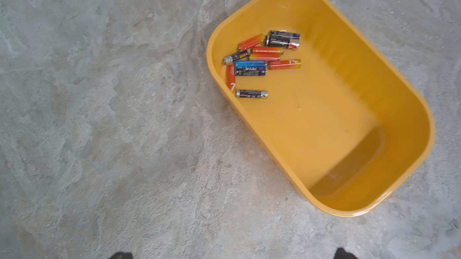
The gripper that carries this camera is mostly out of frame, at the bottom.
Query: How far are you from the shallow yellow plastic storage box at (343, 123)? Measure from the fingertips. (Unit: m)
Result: Close to 0.249m.
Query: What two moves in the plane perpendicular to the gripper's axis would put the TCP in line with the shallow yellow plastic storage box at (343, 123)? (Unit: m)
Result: Move 0.141m right and 0.034m down.
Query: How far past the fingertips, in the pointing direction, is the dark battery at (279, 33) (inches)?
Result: 10.8in or so.
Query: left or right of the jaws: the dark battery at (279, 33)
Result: The dark battery at (279, 33)? right.
